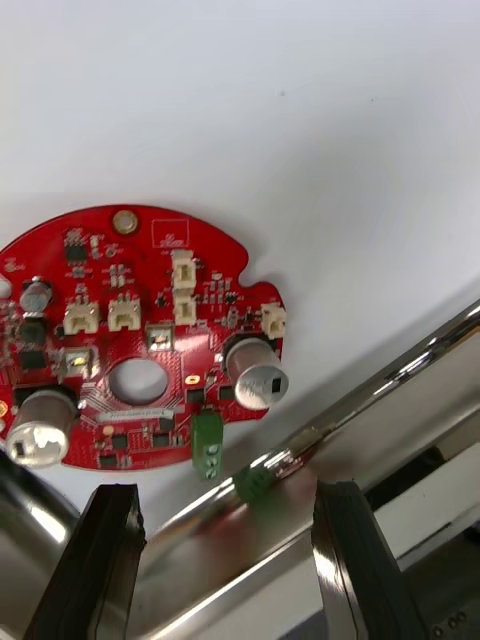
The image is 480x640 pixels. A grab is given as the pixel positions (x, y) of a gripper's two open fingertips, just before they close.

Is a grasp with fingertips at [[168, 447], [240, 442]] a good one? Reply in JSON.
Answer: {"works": true}

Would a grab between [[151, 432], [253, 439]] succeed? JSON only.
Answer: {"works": true}

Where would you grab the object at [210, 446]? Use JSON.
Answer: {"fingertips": [[154, 436], [249, 438]]}

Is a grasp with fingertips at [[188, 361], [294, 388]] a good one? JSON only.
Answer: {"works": true}

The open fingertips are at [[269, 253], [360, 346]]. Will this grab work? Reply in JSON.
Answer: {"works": false, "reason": "misses"}

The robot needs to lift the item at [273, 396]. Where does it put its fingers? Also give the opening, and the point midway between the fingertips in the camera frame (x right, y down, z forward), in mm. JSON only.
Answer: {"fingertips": [[195, 340], [305, 372]], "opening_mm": 39, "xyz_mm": [7, 14, 121]}

